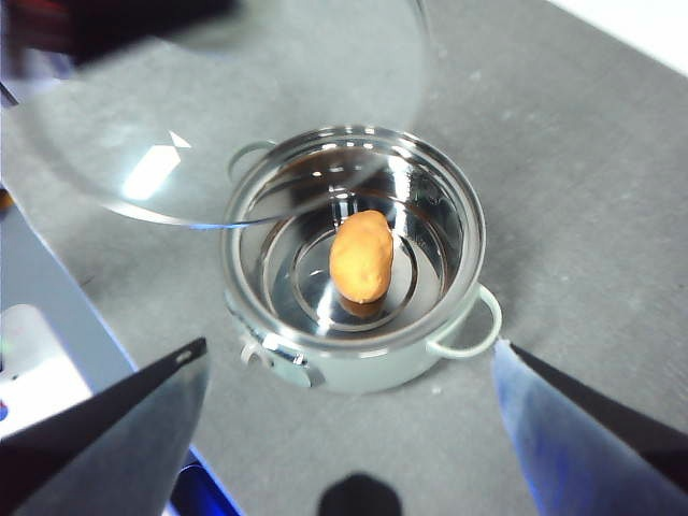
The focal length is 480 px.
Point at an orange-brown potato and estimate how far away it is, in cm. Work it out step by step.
Pixel: (361, 256)
Edge pixels: (361, 212), (361, 303)
Apparent size = 303 - 212 = 91 px
Physical size ≈ 9.0 cm
Distance from the camera = focal length · physical size / apparent size = 480 · 9.0 / 91 = 47.5 cm
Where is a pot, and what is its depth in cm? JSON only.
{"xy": [376, 371], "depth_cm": 41.1}
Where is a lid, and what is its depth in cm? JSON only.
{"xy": [215, 108], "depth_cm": 68.8}
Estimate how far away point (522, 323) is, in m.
0.521
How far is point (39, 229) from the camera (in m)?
0.612
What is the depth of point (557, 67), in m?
0.690
